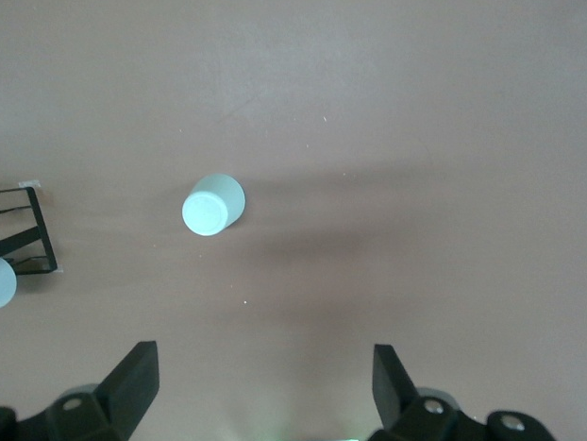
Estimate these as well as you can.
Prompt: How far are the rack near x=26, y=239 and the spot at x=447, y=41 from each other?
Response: Approximately 629 millimetres.

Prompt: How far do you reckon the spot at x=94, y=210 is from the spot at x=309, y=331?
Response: Approximately 375 millimetres.

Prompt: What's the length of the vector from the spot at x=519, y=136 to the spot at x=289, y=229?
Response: Approximately 343 millimetres.

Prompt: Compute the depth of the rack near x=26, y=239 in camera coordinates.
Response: Approximately 508 millimetres.

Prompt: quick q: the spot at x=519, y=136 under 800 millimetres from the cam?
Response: Yes.

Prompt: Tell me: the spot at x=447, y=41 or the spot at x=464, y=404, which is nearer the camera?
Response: The spot at x=447, y=41.

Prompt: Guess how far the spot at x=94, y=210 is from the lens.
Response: Approximately 534 millimetres.

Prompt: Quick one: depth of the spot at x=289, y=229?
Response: Approximately 538 millimetres.

